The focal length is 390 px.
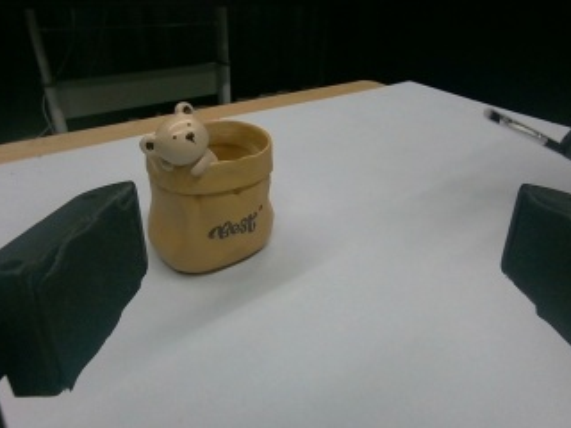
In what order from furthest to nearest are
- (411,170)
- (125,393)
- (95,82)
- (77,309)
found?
(95,82)
(411,170)
(125,393)
(77,309)

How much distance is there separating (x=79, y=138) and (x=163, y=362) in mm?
373

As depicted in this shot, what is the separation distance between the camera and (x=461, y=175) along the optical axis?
397 mm

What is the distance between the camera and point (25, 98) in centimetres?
182.1

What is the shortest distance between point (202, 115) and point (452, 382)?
469 millimetres

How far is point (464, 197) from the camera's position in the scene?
1.176ft

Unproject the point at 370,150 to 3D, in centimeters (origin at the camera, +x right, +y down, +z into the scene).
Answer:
(9.7, -7.2, 43.9)

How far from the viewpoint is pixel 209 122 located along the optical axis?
26.9 centimetres

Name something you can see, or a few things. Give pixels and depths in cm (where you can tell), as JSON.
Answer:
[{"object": "brush", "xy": [516, 127]}, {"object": "cup", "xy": [211, 205], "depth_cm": 22.9}]

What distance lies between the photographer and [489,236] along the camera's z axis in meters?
0.306

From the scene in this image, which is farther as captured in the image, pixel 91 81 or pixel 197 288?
pixel 91 81

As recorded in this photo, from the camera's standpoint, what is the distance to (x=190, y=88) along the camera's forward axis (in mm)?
1895

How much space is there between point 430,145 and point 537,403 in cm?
33.2

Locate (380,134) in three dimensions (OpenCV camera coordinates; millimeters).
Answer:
(120, -100, 483)

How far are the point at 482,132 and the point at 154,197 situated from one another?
1.470 ft

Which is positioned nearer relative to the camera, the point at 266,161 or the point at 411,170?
the point at 266,161

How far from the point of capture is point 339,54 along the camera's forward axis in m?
1.530

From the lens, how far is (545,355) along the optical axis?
209 mm
